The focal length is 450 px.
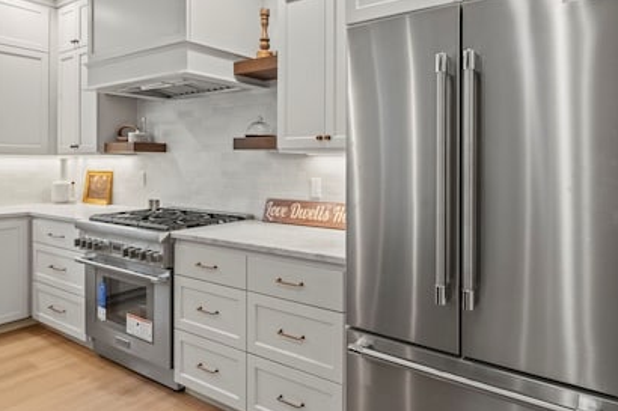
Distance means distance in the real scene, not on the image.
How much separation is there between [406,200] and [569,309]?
1.89 feet

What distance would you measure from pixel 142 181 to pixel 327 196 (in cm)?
184

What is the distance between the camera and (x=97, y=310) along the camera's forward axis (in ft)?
10.1

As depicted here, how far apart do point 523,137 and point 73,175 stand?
4.27 meters

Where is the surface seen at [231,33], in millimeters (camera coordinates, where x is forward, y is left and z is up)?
(2695, 463, 1047)

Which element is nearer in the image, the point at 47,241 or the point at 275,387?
the point at 275,387

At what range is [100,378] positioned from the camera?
295 centimetres

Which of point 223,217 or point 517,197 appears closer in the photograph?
point 517,197

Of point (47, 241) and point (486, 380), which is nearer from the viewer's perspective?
point (486, 380)

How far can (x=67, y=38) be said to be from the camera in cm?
388

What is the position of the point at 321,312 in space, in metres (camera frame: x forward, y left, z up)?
(1.96, -0.06, -0.44)

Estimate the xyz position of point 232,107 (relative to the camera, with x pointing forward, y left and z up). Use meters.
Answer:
(3.09, 0.51, 0.68)

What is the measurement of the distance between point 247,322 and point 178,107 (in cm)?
190

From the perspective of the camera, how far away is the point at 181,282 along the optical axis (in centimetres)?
253

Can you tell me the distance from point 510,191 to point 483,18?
54 centimetres

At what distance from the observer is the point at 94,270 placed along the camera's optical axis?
3068mm

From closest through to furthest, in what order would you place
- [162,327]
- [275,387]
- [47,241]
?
1. [275,387]
2. [162,327]
3. [47,241]

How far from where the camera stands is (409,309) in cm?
155

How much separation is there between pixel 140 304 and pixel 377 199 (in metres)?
1.84

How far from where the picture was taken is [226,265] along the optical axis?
2.30 meters

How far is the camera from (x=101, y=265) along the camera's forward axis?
2.96m

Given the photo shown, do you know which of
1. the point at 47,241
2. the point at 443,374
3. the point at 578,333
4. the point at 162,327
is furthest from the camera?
the point at 47,241

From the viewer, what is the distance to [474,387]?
4.63 ft
